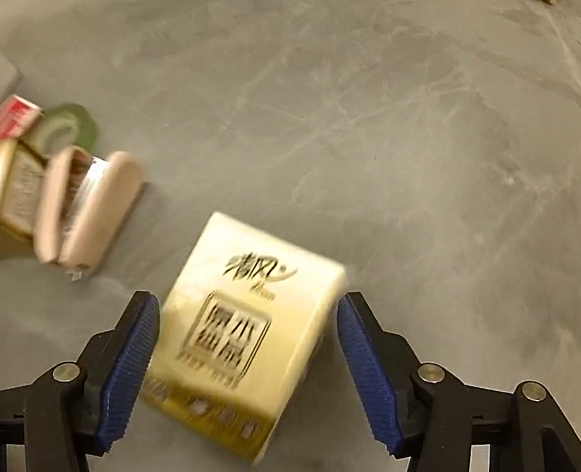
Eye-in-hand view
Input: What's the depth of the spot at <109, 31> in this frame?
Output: 21.9 cm
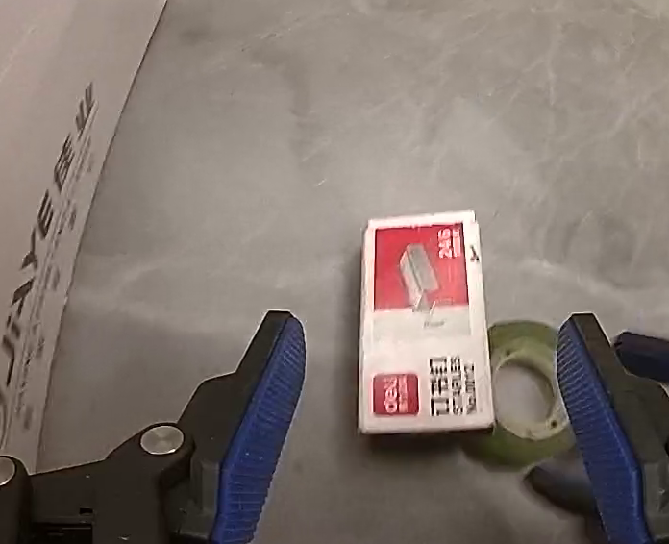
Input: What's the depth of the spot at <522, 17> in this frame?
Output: 28.2 cm
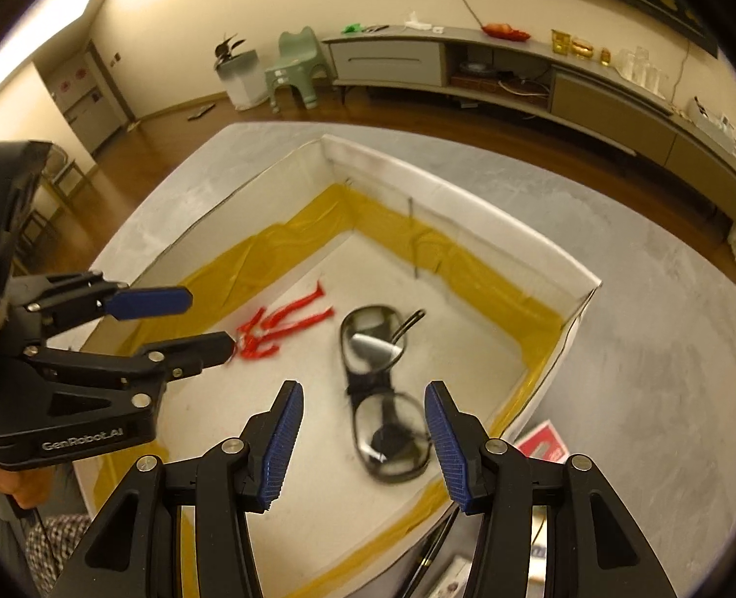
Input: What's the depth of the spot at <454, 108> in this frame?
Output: 131.7 cm
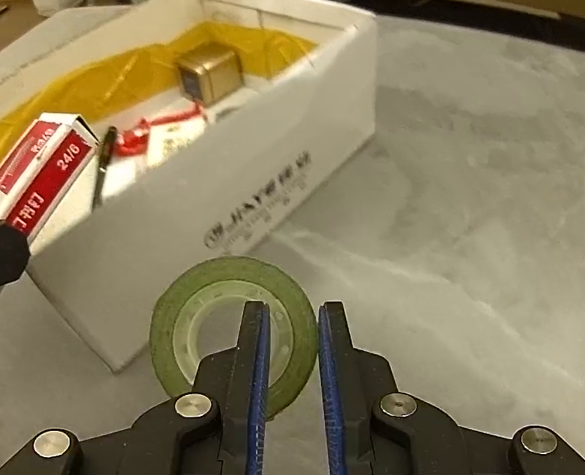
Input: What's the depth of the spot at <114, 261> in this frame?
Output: 22.9 cm
